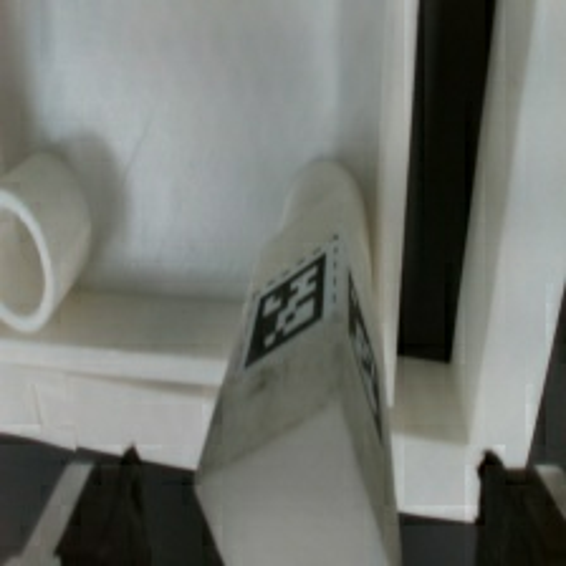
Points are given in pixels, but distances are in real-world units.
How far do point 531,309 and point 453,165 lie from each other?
39 mm

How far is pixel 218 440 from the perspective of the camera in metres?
0.082

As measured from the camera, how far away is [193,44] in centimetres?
14.7

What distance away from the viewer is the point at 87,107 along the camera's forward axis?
158 millimetres

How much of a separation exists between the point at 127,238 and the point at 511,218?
0.474ft

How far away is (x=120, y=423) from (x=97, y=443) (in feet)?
0.043

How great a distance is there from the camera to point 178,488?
206 mm

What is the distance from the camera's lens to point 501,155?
0.402 ft

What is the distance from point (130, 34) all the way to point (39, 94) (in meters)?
0.043

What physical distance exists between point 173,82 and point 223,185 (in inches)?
1.12

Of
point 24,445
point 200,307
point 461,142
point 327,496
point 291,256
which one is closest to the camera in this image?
point 327,496

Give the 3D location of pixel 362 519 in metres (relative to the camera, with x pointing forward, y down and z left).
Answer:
(0.073, 0.025, -0.014)

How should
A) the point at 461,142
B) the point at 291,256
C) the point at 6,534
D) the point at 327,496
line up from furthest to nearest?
the point at 6,534 → the point at 461,142 → the point at 291,256 → the point at 327,496

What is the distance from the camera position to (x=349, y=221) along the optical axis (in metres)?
0.124

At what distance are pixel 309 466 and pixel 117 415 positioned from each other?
112mm

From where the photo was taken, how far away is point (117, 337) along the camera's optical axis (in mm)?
160

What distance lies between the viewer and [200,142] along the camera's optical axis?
156 mm

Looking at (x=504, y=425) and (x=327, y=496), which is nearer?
(x=327, y=496)

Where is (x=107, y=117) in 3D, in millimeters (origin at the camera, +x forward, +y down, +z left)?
(158, -36, 71)

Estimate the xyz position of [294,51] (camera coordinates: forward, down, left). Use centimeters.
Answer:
(14.2, -4.6, -0.3)

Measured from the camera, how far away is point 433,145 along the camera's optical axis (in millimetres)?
145

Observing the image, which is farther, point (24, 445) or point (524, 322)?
point (24, 445)
